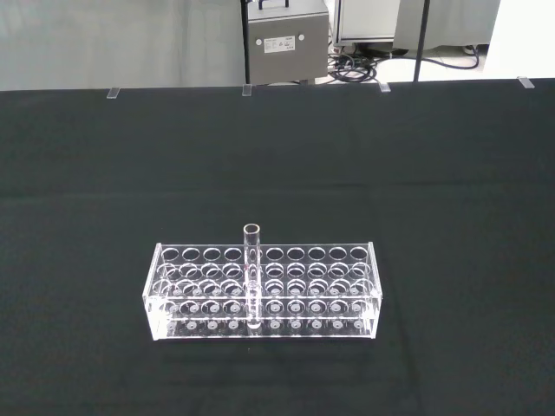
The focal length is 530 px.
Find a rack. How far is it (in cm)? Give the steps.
Location: (262, 290)
Endpoints: (146, 282), (380, 281)
Size in the image = sqrt((380 - 146)^2 + (282 - 281)^2) = 234 px
Actual size: about 25.2 cm
Depth = focal length * actual size / size in the image = 530 * 25.2 / 234 = 57.1 cm
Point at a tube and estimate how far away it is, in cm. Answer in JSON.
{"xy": [252, 273], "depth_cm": 57.1}
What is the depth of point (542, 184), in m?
0.81
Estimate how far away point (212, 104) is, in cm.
100.3
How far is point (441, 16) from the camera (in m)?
2.56
